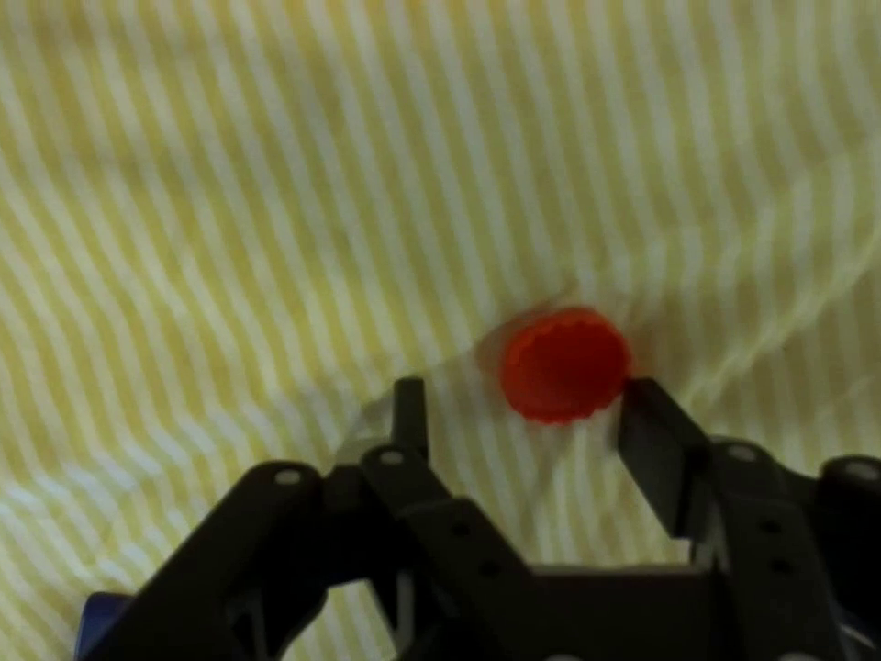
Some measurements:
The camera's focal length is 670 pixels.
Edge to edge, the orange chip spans 3.1 cm.
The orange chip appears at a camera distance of 16.1 cm.
